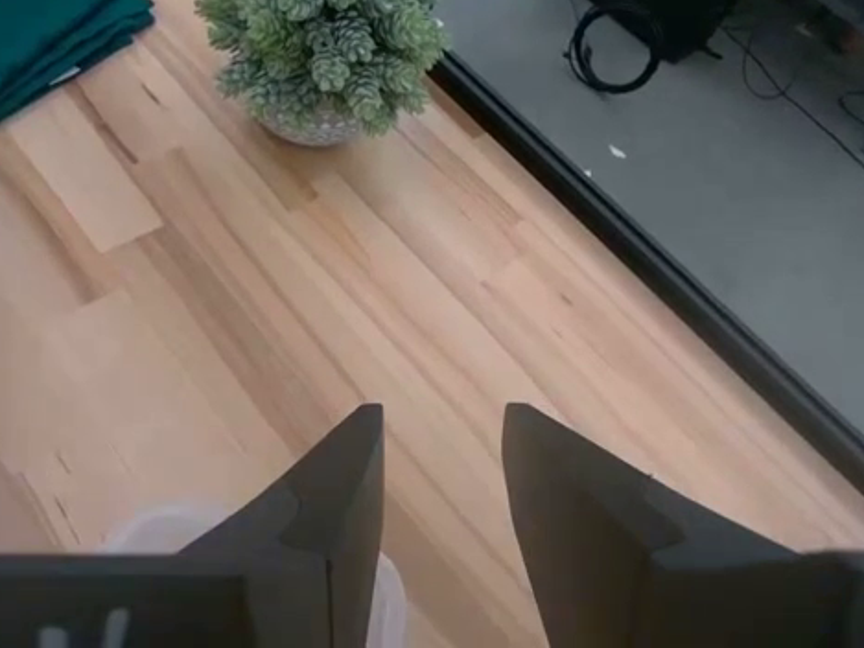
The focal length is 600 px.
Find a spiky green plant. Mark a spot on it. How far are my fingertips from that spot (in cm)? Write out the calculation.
Where the fingertips would meet: at (454, 423), depth ≈ 10.9 cm
Spiky green plant: at (336, 46), depth ≈ 32.3 cm
Ahead = object depth - fingertip depth = 32.3 - 10.9 = 21.4 cm
Right of the fingertips ≈ -4.3 cm
Down from the fingertips ≈ -16.7 cm
Distance = √(ahead² + right² + down²) = √(21.4² + (-4.3)² + (-16.7)²) = 27.5 cm
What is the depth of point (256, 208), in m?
0.389
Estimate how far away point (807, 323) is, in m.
1.690
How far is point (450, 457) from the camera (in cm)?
33.8
